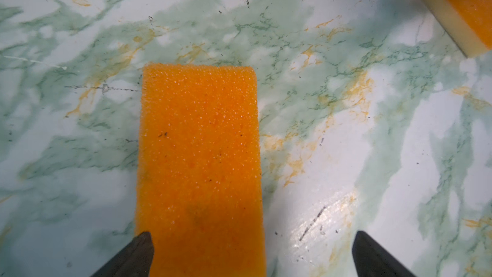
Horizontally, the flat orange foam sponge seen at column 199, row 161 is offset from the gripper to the left.
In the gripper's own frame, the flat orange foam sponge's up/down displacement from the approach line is 0.7 in up.
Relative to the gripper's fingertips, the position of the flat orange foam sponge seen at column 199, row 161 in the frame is higher.
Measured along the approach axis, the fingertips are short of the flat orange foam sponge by 1.4 in.
